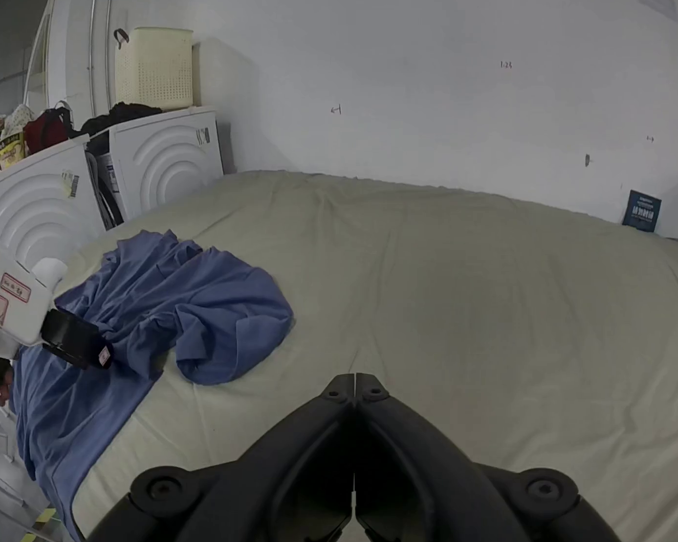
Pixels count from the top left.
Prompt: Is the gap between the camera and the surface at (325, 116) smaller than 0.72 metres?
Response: no

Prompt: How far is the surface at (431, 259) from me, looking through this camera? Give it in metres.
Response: approx. 0.455 metres

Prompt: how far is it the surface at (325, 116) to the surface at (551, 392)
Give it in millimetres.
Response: approx. 1156 millimetres

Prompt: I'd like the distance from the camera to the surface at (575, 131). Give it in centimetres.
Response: approx. 62.9 centimetres

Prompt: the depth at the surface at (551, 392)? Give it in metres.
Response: approx. 0.217 metres

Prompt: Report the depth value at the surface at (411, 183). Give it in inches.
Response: approx. 39.9 inches

